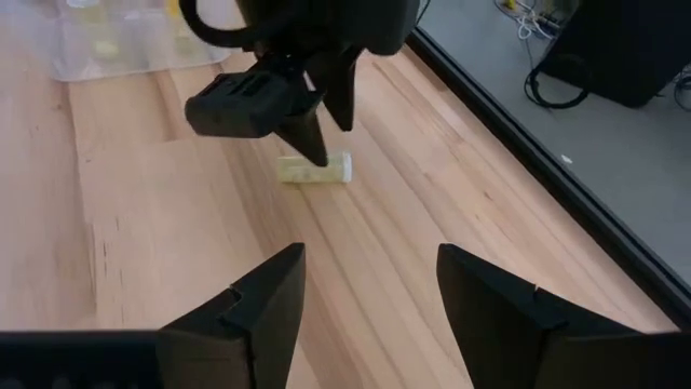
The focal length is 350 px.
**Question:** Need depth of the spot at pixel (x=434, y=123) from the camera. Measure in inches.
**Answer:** 15.2 inches.

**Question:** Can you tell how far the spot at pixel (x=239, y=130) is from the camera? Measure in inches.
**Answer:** 7.1 inches.

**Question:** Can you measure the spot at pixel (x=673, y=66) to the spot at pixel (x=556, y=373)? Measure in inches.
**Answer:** 96.2 inches.

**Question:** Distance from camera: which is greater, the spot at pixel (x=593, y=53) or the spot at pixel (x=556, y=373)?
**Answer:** The spot at pixel (x=593, y=53).

